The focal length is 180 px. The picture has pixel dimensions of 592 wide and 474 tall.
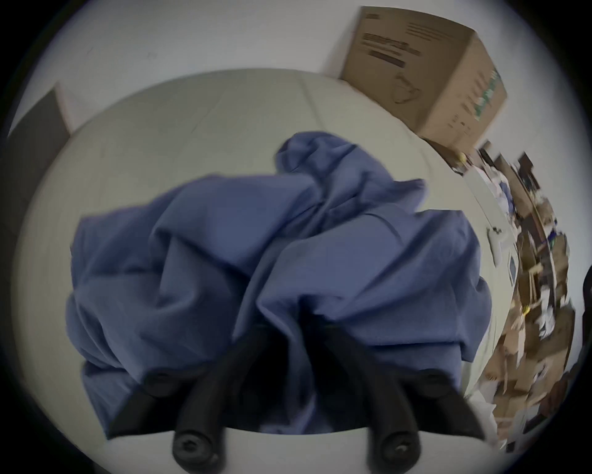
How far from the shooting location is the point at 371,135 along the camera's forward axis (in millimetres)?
268

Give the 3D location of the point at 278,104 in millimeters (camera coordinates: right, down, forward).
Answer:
(-31, -236, 252)

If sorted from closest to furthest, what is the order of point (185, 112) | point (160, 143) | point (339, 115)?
point (160, 143)
point (185, 112)
point (339, 115)

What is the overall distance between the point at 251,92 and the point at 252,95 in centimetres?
2.0

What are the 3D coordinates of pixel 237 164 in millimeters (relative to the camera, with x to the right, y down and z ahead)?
(-60, -76, 164)

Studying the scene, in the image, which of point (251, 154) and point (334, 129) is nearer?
point (251, 154)

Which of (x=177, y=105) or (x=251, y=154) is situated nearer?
(x=251, y=154)

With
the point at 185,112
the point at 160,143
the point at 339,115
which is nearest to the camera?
the point at 160,143

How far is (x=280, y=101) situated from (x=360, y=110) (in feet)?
0.679

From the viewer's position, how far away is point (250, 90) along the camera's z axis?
27.6 cm

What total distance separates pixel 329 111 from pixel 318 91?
0.462ft

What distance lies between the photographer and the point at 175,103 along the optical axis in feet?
0.723

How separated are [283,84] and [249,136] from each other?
0.300 m

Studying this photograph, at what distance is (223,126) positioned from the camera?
0.194 metres

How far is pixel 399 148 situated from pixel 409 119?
1.089ft

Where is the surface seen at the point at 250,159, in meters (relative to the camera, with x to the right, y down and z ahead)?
(-0.049, -0.084, 0.171)

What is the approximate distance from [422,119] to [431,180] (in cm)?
34.2

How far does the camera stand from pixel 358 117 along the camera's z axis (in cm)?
30.0

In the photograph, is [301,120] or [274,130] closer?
[274,130]

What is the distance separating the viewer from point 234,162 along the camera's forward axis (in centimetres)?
16.4

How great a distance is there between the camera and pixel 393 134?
1.017 ft

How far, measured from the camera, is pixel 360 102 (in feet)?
1.243

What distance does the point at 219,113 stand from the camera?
0.212 metres
